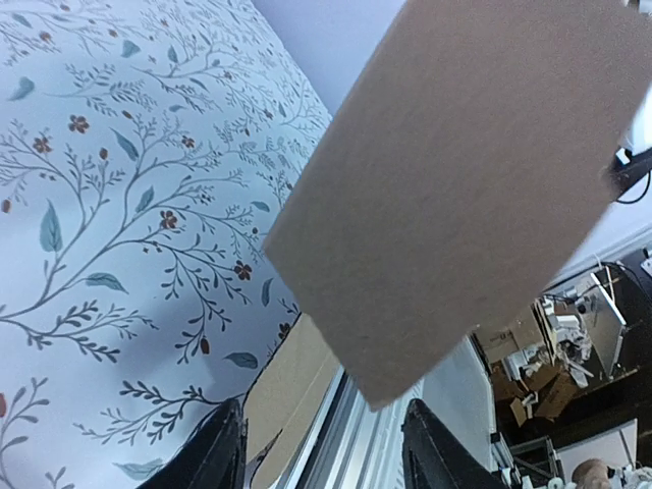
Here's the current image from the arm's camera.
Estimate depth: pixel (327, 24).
0.642 m

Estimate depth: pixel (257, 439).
0.205 m

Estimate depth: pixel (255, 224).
0.313 m

